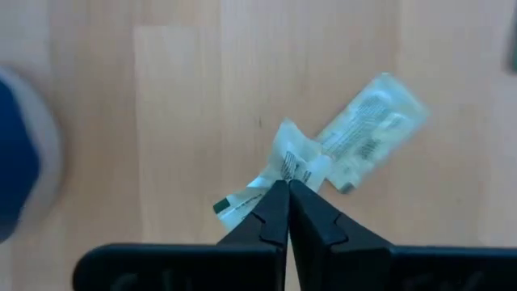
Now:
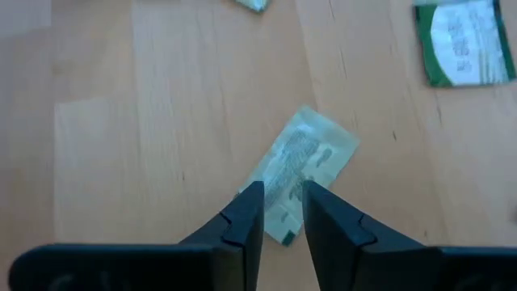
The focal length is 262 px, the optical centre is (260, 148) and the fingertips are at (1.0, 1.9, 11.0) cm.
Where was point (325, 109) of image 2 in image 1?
[402, 77]
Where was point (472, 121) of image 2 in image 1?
out of view
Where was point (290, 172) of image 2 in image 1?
[360, 132]
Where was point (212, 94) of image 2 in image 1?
[296, 45]
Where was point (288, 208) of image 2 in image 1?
[352, 163]
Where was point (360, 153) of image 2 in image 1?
[426, 125]
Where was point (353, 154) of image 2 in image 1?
[419, 126]
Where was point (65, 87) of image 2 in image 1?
[144, 8]
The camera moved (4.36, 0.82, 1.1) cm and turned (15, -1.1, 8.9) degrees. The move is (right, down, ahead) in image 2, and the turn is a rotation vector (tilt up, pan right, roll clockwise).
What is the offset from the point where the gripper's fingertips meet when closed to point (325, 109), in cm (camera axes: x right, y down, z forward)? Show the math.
In image 1: (402, 77)
Lens distortion: small
Without the rotation = (402, 77) rotated by (-15, 1.1, -8.9) degrees = (395, 126)
Parallax in x = 395 - 325 = 70 px
Pixels from centre = 395 - 260 = 135 px
Depth = (focal length × move right - pixels from centre × move ahead) / parallax = (262 × 4.36 - 135 × 1.1) / 70 = (1142.32 - 148.5) / 70 = 993.82 / 70 = 14.2 cm
Right of the camera = (x - centre x) × depth / focal length = (325 - 260) × 14.2 / 262 = 3.5 cm
Down from the camera = (y - centre y) × depth / focal length = (109 - 148) × 14.2 / 262 = -2.1 cm
From the fingertips = (right, down, depth) - fingertips = (3.5, -2.1, 14.2) - (1.0, 1.9, 11.0) = (2.5, -4.0, 3.2) cm
If I closed now, would that point be between the fingertips? no
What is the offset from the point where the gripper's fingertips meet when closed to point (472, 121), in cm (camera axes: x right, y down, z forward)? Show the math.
In image 1: out of view, so can't triangulate
Depth ≈ 12.6 cm
Right of the camera = (x - centre x) × depth / focal length = (472 - 260) × 12.6 / 262 = 10.2 cm
Down from the camera = (y - centre y) × depth / focal length = (121 - 148) × 12.6 / 262 = -1.3 cm
From the fingertips = (right, down, depth) - fingertips = (10.2, -1.3, 12.6) - (1.0, 1.9, 11.0) = (9.2, -3.2, 1.6) cm
If I closed now, would that point be between the fingertips? no
